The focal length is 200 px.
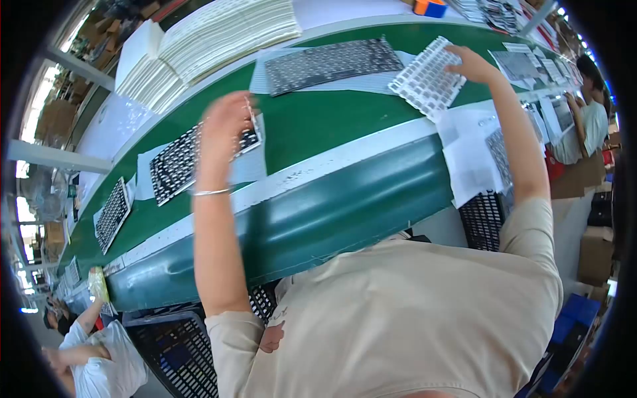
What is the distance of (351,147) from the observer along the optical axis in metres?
0.367

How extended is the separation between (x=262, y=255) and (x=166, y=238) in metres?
0.263

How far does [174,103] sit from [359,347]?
642 mm

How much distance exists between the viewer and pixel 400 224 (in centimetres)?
35.3

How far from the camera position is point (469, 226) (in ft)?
3.134

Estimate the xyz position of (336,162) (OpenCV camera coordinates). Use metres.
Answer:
(0.037, -0.072, 0.367)

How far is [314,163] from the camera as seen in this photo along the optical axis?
0.374 meters

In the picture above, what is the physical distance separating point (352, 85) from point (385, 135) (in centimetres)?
12.9

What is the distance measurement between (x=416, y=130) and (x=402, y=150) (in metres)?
0.054

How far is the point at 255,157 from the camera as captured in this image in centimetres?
37.5

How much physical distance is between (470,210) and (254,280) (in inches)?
44.17

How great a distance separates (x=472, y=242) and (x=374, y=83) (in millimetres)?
1130

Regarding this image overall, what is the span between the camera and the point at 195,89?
402 millimetres

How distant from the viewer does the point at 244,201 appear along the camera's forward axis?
0.376 metres

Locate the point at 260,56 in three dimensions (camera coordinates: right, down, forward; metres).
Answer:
(-0.137, -0.352, 0.387)

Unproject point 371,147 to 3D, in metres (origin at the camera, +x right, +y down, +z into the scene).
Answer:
(0.102, -0.102, 0.361)

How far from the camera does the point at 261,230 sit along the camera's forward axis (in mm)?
392

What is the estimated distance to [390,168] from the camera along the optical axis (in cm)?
38.1
